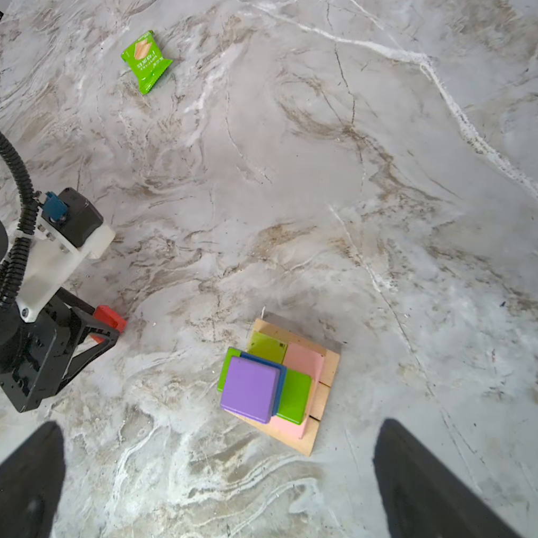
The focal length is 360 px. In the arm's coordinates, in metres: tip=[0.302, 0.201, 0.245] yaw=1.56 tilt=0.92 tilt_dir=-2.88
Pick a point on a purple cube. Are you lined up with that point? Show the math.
Purple cube: pixel (251, 388)
Spot straight below the gripper: (296, 415)
Error right in the image ~ -0.021 m
Error up in the image ~ 0.014 m
Image right, in the arm's axes = (cos(yaw), sin(yaw)) = (cos(1.56), sin(1.56)) = (0.011, 1.000)
Image up, in the arm's axes = (-sin(yaw), cos(yaw)) = (-1.000, 0.011)
Move = error right * image right + error up * image up = -0.021 * (0.011, 1.000) + 0.014 * (-1.000, 0.011) = (-0.014, -0.021) m
Target = tip + move = (0.302, 0.201) + (-0.014, -0.021) = (0.288, 0.180) m
Length of the move = sqrt((-0.014)**2 + (-0.021)**2) = 0.025 m
Lined up (within 0.02 m)? 0.025 >= 0.02, so no
